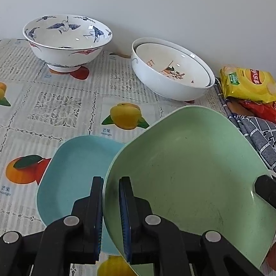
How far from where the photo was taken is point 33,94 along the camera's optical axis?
0.992 ft

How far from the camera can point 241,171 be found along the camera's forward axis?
17.0cm

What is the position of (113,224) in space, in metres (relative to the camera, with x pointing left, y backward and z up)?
(0.014, -0.113, -0.054)

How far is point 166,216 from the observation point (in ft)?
0.46

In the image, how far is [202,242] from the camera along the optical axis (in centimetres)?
7.1

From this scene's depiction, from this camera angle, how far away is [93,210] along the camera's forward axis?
0.281 feet

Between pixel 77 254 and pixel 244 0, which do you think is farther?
pixel 244 0

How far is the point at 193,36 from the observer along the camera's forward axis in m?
0.47

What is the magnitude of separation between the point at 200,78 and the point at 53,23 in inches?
14.35

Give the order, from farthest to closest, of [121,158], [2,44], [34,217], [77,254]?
1. [2,44]
2. [34,217]
3. [121,158]
4. [77,254]

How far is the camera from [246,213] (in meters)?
0.16

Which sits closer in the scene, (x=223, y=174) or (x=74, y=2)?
(x=223, y=174)

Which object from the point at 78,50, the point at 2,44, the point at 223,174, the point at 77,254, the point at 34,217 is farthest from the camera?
the point at 2,44

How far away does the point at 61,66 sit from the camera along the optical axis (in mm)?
329

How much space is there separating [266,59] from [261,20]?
0.475 feet

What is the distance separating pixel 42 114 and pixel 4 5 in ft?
1.14

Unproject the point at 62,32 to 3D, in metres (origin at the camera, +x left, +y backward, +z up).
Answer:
(0.168, -0.387, 0.248)

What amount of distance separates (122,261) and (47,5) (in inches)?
20.84

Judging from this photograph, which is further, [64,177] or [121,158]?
[64,177]

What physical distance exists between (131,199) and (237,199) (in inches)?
4.88

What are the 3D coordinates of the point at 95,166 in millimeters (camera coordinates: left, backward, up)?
(56, -254, -38)

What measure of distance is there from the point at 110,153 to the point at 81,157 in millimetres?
41

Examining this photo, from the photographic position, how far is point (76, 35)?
39.8 cm
